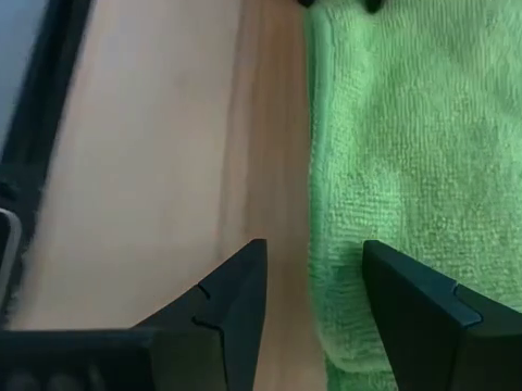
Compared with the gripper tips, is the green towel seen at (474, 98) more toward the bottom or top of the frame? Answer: Top.
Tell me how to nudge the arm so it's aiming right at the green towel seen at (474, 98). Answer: 55 mm to the right and 44 mm up.
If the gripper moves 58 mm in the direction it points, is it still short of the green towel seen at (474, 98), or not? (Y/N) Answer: N.
